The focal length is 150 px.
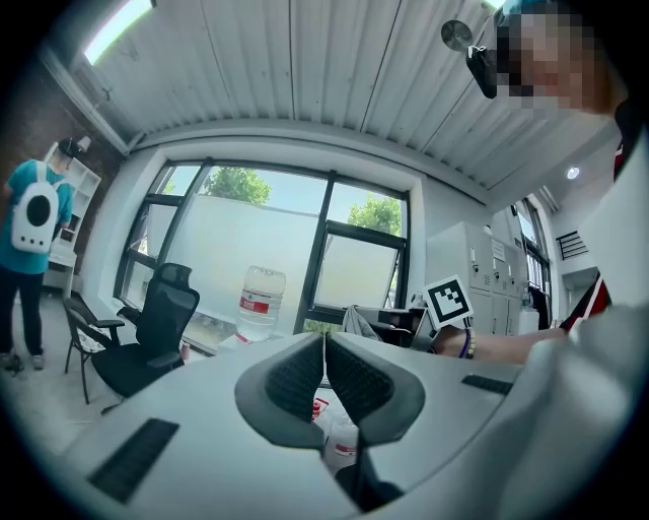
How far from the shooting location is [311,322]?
1434 millimetres

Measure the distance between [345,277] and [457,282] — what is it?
4.713 feet

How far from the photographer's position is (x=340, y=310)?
1483 millimetres

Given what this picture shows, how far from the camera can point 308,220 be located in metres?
1.65

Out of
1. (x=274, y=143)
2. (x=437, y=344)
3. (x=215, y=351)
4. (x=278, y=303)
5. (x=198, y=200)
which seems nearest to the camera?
(x=437, y=344)

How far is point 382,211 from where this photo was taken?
1.77m

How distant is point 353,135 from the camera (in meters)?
1.40

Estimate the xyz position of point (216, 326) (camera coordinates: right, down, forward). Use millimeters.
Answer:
(-1176, 735, 1389)

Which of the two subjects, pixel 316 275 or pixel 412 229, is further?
pixel 412 229

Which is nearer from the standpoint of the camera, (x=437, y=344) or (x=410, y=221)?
(x=437, y=344)

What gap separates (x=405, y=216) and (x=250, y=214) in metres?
1.81

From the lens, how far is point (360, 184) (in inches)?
70.17

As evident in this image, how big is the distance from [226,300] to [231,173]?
1.64 meters

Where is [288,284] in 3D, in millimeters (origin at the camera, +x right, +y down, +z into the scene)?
(-364, 260, 1506)

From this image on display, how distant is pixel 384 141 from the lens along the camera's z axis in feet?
4.71

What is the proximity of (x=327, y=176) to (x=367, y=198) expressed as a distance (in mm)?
570

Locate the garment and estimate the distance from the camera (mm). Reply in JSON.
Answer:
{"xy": [355, 319], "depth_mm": 238}

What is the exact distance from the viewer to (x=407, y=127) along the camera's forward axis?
1243mm
